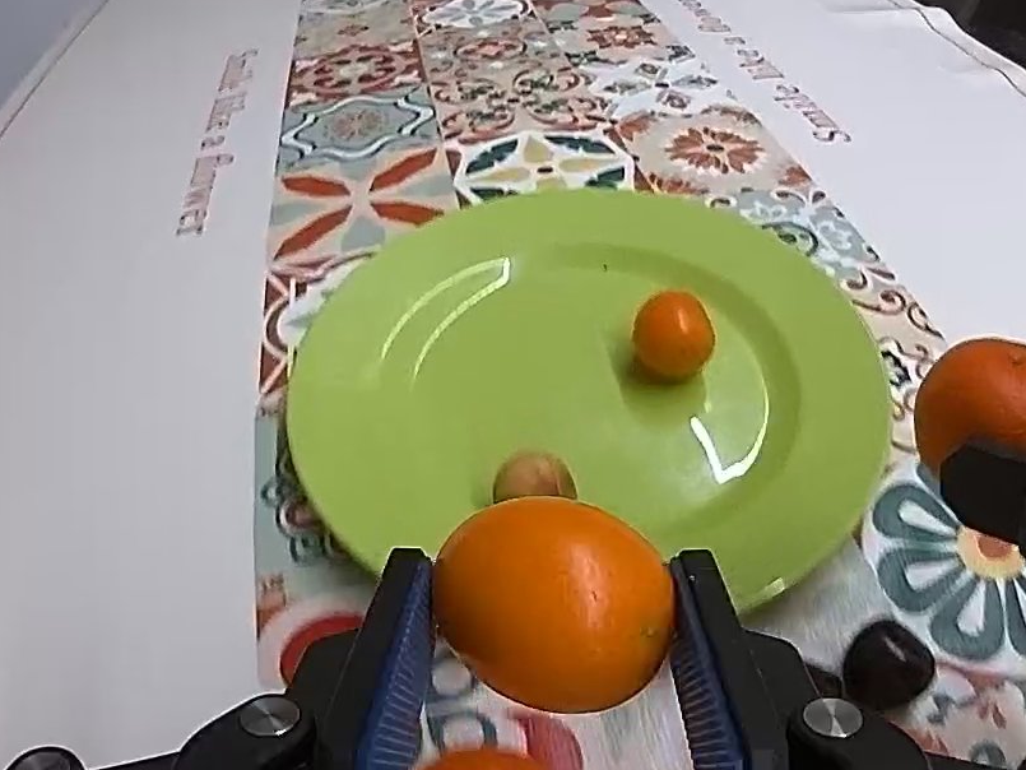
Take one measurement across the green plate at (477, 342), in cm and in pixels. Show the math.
Real size ≈ 21.9 cm
Edge pixels: (295, 359), (888, 423)
Size in the image = √((888 − 295)² + (423 − 359)²) = 596 px
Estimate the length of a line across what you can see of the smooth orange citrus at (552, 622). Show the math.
Real size ≈ 3.2 cm
Edge pixels: (552, 496), (552, 711)
Size in the image = 711 − 496 = 215 px
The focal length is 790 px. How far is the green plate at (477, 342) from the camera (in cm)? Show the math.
Depth = focal length × real size / size in the image = 790 × 21.9 / 596 = 29.0 cm
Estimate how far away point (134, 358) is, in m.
0.321
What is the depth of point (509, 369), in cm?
30.1
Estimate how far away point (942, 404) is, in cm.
14.7
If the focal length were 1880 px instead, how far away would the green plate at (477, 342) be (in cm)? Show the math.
Depth = focal length × real size / size in the image = 1880 × 21.9 / 596 = 69.1 cm
